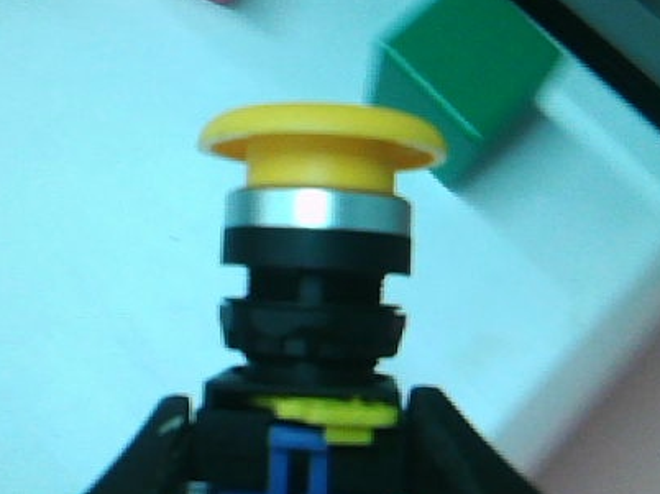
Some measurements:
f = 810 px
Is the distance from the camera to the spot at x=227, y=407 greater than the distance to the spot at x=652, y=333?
No.
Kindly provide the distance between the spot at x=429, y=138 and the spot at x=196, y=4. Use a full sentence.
The spot at x=429, y=138 and the spot at x=196, y=4 are 10.2 inches apart.
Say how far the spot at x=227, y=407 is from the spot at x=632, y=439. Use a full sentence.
The spot at x=632, y=439 lies at a distance from the spot at x=227, y=407 of about 9.5 inches.
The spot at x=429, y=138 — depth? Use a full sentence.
The spot at x=429, y=138 is at a depth of 4.1 inches.
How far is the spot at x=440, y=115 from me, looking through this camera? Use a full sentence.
Measured from the camera, the spot at x=440, y=115 is 11.4 inches away.
